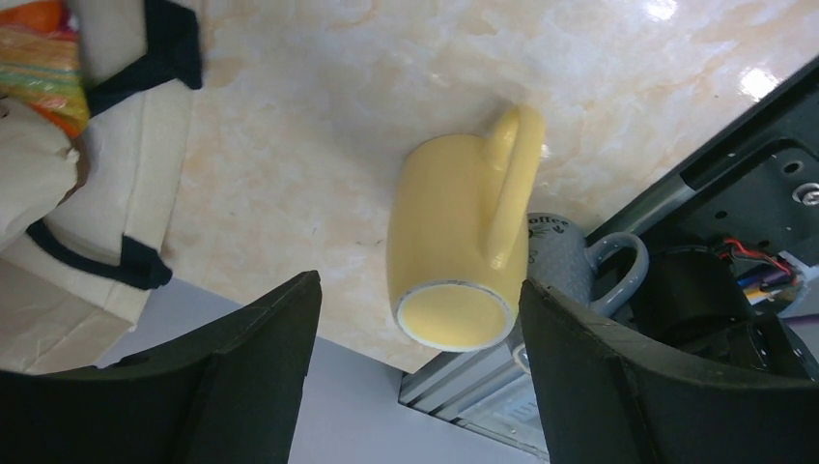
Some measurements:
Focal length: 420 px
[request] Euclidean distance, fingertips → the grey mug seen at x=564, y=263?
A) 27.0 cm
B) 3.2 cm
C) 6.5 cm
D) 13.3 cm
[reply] D
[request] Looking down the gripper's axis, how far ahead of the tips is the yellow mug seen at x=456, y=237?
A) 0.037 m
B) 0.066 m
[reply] A
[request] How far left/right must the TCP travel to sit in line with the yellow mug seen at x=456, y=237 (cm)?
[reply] Right: 1.8 cm.
